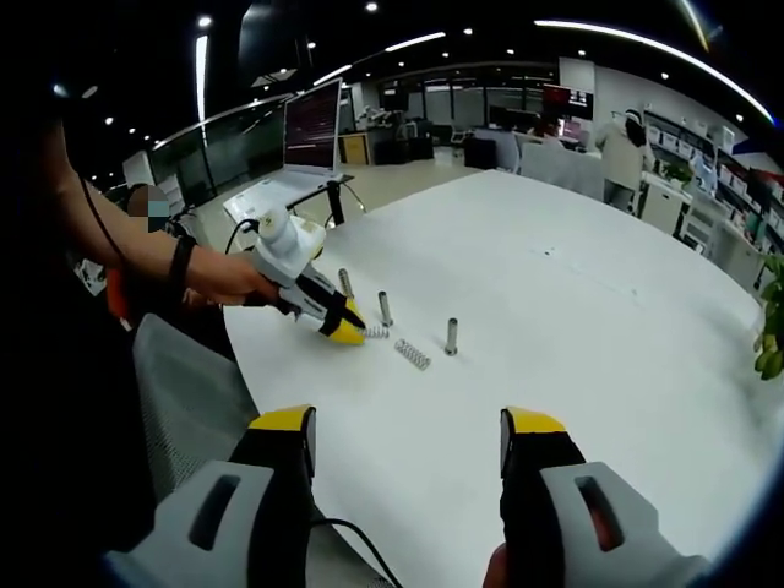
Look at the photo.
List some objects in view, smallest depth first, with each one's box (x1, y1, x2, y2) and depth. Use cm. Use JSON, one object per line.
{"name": "metal bolt", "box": [445, 318, 458, 356], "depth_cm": 32.1}
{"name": "metal spring", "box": [394, 339, 431, 371], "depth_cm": 33.9}
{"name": "metal spring", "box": [358, 326, 390, 339], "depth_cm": 37.3}
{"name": "black monitor", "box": [284, 78, 341, 169], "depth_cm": 52.0}
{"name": "laptop", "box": [223, 78, 342, 223], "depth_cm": 56.8}
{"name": "black monitor", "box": [488, 105, 539, 132], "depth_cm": 386.8}
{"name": "black monitor", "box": [382, 89, 409, 111], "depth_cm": 423.7}

